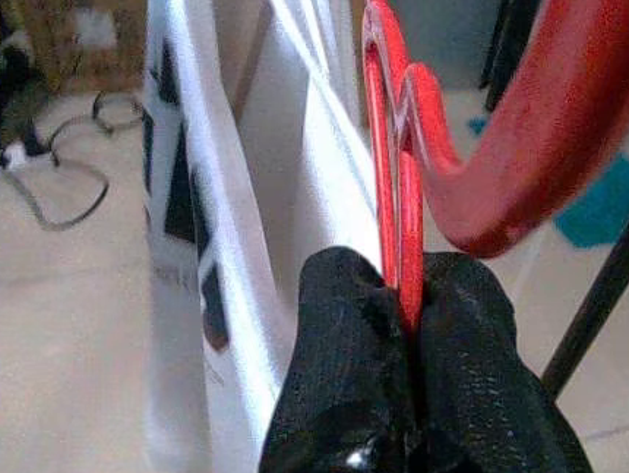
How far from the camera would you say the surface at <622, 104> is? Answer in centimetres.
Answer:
Looks like 6.3 cm.
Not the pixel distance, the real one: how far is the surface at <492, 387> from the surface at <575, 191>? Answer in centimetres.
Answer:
Estimated: 2.6 cm.
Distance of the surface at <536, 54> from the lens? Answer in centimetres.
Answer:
Maybe 6.6 cm.
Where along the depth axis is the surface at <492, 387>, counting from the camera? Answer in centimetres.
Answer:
It's about 6.3 cm away.
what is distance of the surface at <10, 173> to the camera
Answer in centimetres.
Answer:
Its depth is about 135.4 cm.
